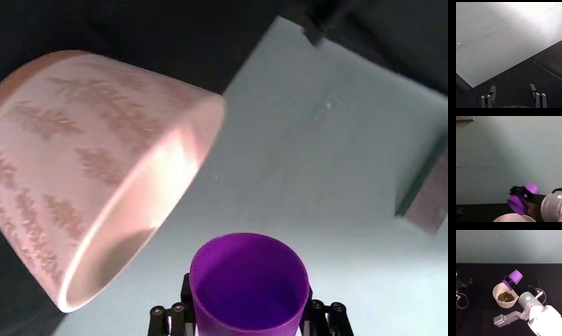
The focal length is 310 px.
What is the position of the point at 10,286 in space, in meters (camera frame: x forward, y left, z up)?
(0.249, 0.177, -0.098)

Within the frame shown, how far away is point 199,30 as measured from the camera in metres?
0.275

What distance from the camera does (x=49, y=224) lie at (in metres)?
0.111

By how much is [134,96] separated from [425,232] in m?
0.860

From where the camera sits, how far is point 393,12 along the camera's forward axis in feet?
2.265

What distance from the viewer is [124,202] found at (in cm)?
22.0

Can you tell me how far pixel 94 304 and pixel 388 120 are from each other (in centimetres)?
88.5

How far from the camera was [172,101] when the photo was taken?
0.125 meters

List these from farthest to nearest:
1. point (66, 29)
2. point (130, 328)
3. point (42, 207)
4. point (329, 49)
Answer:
1. point (329, 49)
2. point (130, 328)
3. point (66, 29)
4. point (42, 207)

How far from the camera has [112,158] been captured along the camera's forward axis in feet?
0.355

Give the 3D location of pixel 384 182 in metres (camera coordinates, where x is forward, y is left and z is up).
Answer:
(0.777, -0.410, -0.038)

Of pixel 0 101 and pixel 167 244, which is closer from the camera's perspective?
pixel 0 101

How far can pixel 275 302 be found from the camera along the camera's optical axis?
16.0cm

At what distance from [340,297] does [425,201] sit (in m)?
0.323

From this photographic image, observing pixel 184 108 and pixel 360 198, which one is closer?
pixel 184 108

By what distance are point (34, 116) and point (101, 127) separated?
0.031 meters

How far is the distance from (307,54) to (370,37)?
0.155m

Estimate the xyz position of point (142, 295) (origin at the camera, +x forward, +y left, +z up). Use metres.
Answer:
(0.748, 0.202, -0.317)

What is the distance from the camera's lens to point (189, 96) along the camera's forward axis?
0.132 m

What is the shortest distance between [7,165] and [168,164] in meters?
0.113

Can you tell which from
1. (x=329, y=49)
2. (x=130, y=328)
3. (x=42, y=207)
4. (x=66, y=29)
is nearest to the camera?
(x=42, y=207)

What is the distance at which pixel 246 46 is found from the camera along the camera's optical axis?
44.3 centimetres
